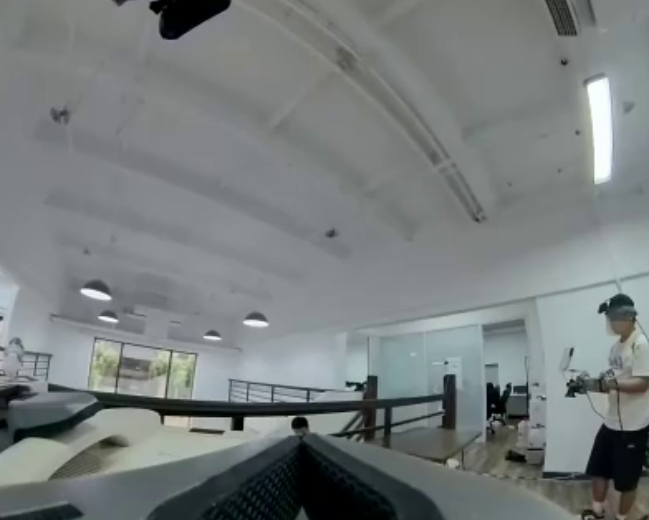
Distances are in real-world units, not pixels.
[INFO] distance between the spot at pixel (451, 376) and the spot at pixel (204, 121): 4.28 meters
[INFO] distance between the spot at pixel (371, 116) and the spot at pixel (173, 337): 6.74 meters
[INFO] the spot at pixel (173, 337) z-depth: 5.90 meters
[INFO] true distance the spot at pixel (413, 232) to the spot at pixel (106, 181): 4.93 meters
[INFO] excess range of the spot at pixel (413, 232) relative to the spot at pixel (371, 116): 1.73 meters
